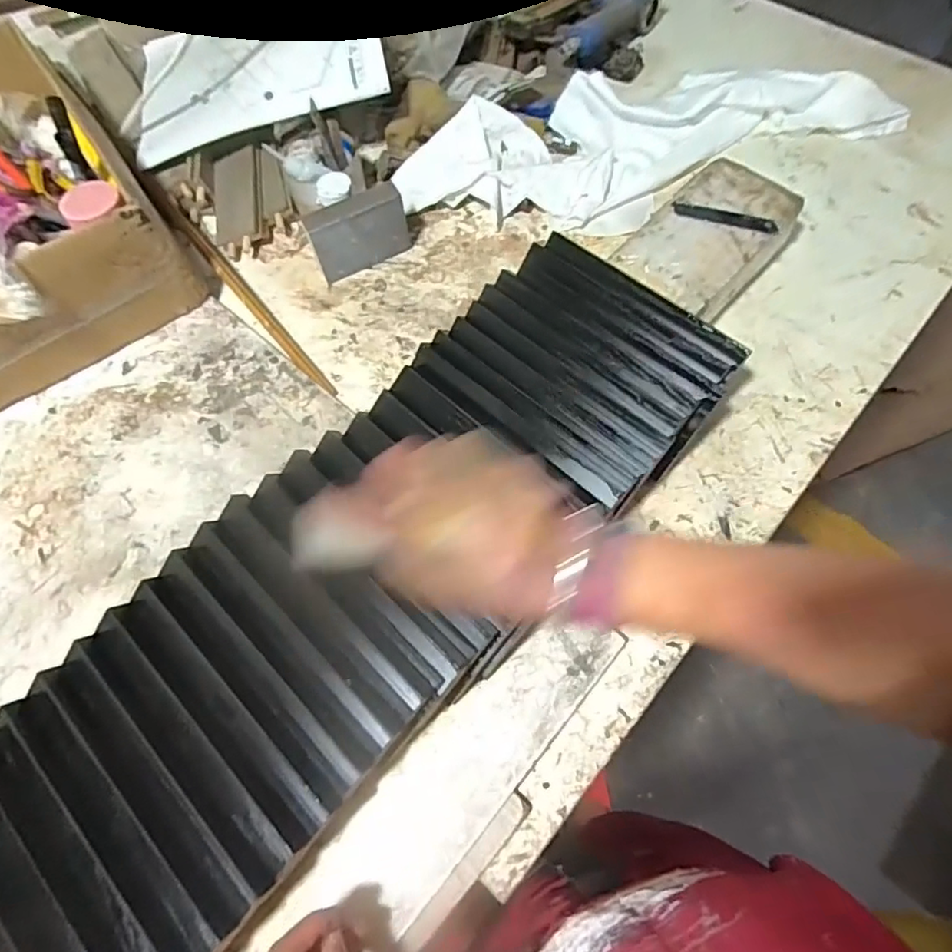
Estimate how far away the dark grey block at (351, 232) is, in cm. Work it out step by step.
Edges: (313, 250), (404, 212)
Physical span ≈ 10.1 cm
Span in the image = √((404 − 313)² + (250 − 212)²) = 99 px
Focal length ≈ 580 px
Distance = focal length × physical span / span in the image = 580 × 10.1 / 99 = 59.2 cm
